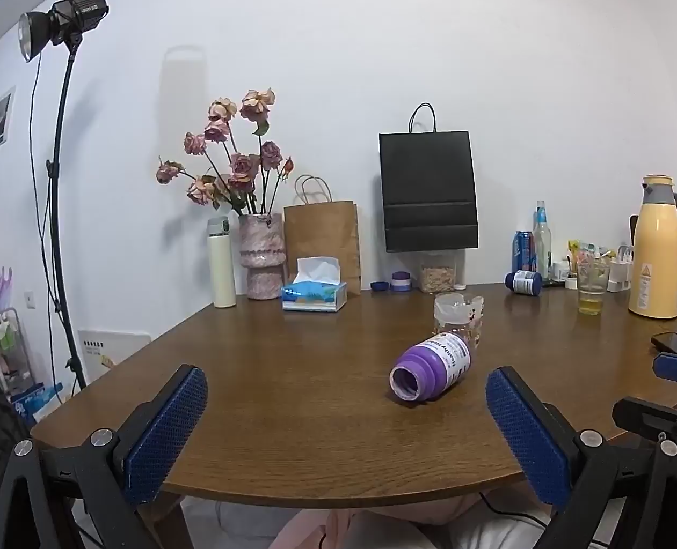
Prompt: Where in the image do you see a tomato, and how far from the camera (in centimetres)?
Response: no tomato in this image

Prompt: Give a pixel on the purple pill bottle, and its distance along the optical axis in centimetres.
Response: (430, 369), 32.9 centimeters

